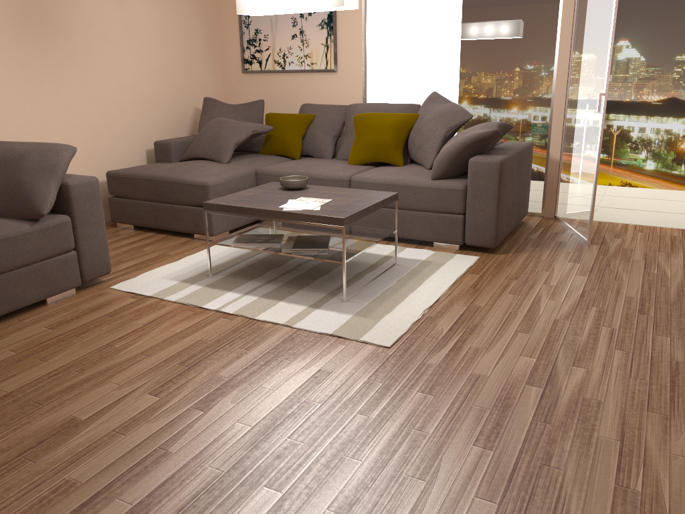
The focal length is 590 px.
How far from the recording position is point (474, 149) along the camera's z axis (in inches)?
185

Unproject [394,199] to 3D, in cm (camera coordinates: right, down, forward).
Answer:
(37, -41, 429)

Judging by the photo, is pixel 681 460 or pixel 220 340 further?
pixel 220 340

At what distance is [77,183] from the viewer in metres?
3.90

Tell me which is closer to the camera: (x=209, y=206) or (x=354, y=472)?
(x=354, y=472)

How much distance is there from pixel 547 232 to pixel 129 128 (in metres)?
4.22

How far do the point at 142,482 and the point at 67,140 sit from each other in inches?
164

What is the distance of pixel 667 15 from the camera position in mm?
8401

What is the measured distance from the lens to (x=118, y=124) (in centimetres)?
592

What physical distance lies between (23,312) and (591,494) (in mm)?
3353

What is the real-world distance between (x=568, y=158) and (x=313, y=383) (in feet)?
12.3

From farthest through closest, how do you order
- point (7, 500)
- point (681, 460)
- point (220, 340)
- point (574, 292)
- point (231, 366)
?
point (574, 292) > point (220, 340) > point (231, 366) > point (681, 460) > point (7, 500)

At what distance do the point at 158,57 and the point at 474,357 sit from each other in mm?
4908

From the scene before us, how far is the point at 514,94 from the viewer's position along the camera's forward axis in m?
5.71

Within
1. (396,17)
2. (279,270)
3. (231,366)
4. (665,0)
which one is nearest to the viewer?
(231,366)

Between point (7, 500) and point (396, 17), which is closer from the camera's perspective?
point (7, 500)

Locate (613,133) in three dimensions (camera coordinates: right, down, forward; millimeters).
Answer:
(4250, -1938, 9317)

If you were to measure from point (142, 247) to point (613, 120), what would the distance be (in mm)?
7567

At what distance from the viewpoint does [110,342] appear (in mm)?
3295

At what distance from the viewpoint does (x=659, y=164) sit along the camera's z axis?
8.91 meters

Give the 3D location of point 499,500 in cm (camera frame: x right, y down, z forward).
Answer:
(54, 84, 205)

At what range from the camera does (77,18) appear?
5.36m

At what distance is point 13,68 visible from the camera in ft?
16.1
